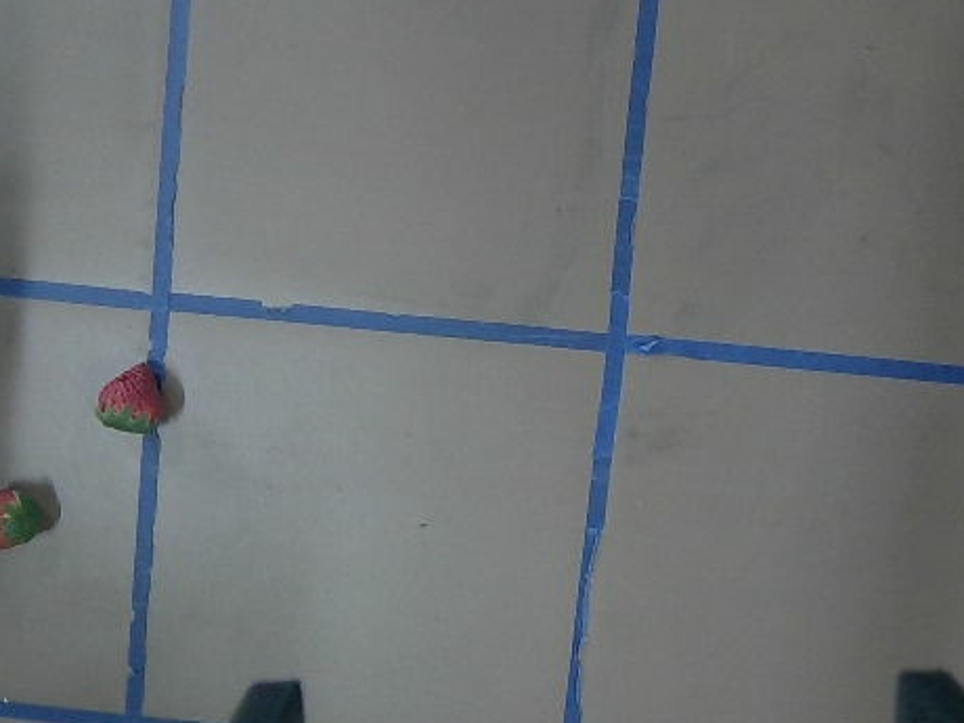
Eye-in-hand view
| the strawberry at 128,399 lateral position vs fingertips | Left by 0.214 m |
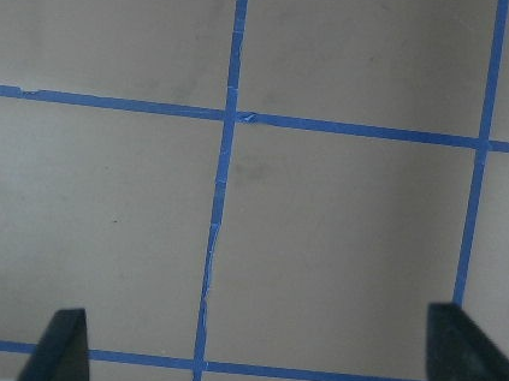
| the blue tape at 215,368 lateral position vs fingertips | Left by 0.011 m |
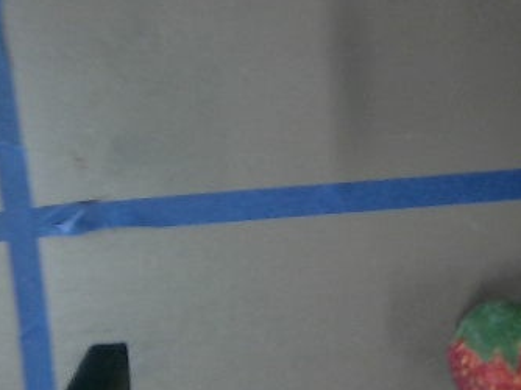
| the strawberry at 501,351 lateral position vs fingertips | Right by 0.047 m |
